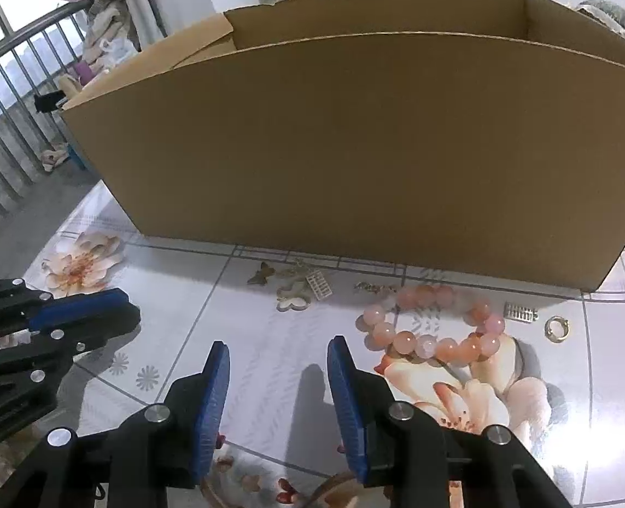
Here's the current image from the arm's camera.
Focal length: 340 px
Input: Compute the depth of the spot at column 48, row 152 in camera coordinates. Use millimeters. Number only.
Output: 1731
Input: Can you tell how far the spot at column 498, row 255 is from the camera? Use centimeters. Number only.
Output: 13.5
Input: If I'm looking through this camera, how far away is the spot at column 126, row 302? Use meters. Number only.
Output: 0.160
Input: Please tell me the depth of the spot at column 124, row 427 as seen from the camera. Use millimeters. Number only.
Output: 65
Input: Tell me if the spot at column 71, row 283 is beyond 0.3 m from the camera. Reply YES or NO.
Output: NO
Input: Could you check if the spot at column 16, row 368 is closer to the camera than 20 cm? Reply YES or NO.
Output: YES
